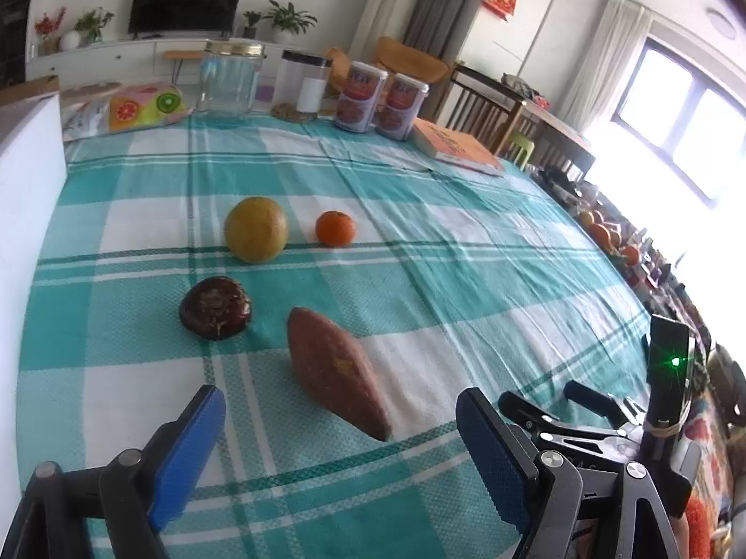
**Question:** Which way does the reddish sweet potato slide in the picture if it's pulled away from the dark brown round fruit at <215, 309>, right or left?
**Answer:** Right.

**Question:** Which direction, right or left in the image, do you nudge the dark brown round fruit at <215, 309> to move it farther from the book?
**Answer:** Left.

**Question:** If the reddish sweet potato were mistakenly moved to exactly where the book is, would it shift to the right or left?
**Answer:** Right.

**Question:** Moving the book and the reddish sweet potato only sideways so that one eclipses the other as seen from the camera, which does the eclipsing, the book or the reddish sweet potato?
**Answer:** The reddish sweet potato.

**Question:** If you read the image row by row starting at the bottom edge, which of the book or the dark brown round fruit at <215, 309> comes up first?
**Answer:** The dark brown round fruit.

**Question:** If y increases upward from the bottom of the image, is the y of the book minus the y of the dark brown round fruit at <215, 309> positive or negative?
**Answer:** Positive.

